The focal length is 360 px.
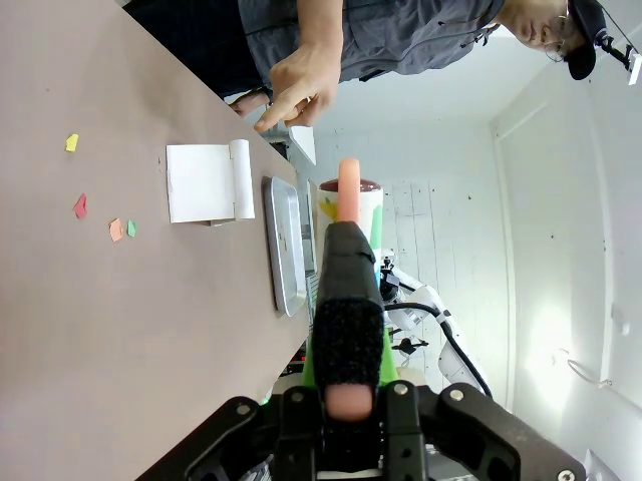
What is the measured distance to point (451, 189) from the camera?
388.5cm

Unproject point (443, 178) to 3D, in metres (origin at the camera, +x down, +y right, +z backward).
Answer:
(-0.907, 1.309, -3.885)

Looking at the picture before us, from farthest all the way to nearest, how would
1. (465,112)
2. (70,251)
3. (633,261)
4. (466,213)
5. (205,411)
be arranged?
(466,213)
(465,112)
(633,261)
(205,411)
(70,251)

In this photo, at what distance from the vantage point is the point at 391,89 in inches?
125.14

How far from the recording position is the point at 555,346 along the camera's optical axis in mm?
2883

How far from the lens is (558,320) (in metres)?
2.825

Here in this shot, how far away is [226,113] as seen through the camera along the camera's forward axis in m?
0.633

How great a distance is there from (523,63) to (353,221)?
10.451ft

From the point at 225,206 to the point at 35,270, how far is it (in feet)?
0.912

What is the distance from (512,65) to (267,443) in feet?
10.873

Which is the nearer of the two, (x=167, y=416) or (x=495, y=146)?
(x=167, y=416)

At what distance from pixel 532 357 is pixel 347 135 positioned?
10.584 ft

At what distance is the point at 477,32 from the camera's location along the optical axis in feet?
2.012

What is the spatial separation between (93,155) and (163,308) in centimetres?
19.4

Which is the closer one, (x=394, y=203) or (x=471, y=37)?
(x=471, y=37)

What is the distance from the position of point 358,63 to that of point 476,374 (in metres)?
0.964

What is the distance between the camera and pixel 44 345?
0.212 m

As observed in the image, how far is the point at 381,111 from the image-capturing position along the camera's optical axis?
361.0 centimetres

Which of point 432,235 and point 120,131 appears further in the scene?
point 432,235

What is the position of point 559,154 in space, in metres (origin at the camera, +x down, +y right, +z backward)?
(-0.868, 1.925, -2.507)

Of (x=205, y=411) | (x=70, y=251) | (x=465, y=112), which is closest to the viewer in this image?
(x=70, y=251)

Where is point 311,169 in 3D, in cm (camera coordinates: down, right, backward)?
(-101.4, -19.0, -402.3)

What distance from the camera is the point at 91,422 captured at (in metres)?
0.247
